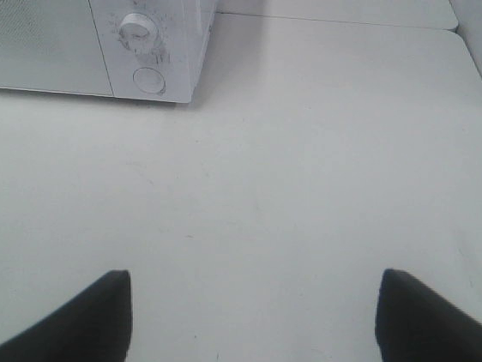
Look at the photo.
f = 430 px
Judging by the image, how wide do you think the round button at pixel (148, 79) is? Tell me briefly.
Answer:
3.5 centimeters or so.
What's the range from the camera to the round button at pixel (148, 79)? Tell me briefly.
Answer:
Estimated at 49.2 centimeters.
